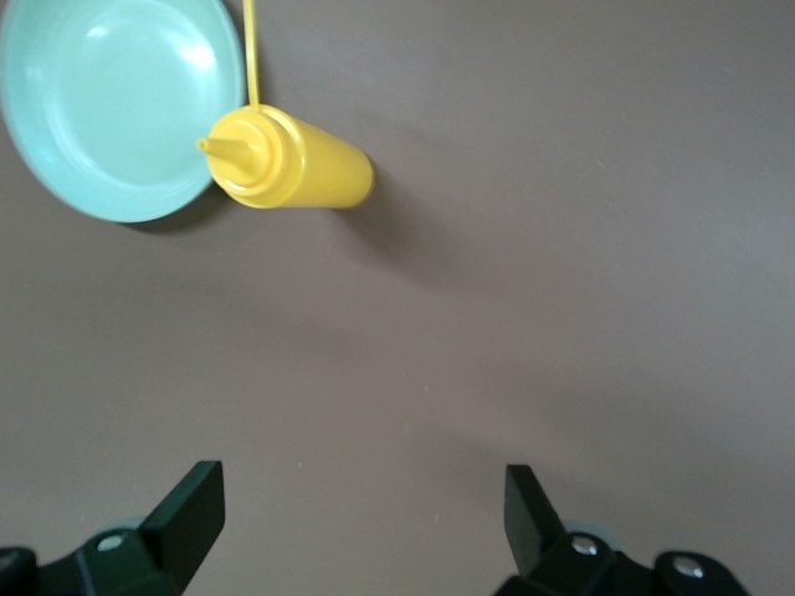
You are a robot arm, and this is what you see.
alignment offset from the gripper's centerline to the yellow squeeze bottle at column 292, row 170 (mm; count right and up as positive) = (-38, 111)
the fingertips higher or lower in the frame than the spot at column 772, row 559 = higher
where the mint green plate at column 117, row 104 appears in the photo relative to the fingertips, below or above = above
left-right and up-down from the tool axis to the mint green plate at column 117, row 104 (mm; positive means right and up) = (-209, 187)
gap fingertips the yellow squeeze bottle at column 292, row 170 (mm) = 136
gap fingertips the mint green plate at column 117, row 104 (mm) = 365
